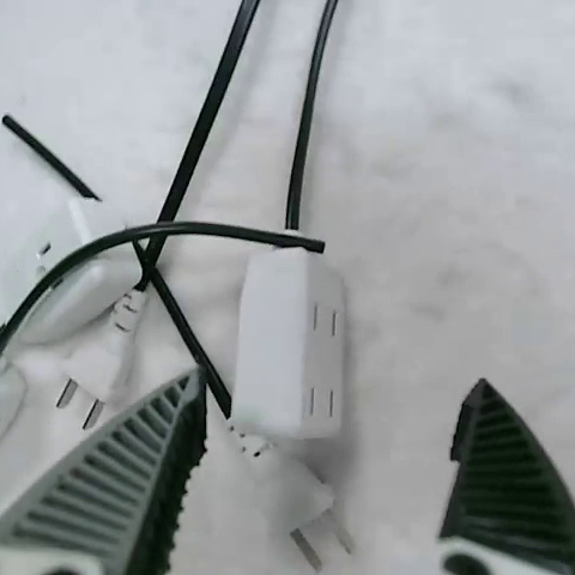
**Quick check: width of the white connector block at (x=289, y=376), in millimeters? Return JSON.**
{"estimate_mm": 33}

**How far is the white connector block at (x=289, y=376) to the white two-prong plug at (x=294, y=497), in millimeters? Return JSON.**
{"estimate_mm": 58}

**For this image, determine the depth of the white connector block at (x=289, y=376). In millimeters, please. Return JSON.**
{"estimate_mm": 153}

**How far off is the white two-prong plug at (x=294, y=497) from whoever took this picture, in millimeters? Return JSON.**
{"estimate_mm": 186}

